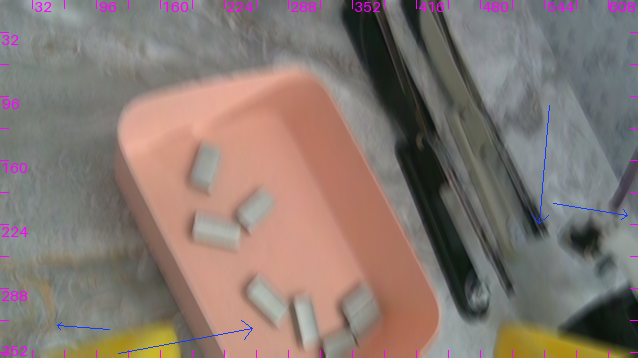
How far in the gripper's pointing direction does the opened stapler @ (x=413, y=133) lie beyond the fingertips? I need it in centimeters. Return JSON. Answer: {"result_cm": 26.0}
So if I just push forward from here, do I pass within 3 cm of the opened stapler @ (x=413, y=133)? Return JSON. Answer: {"result": false}
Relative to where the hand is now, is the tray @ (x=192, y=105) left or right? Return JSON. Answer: {"result": "left"}
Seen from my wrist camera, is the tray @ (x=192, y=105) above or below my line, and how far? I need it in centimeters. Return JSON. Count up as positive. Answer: {"up_cm": 1.4}
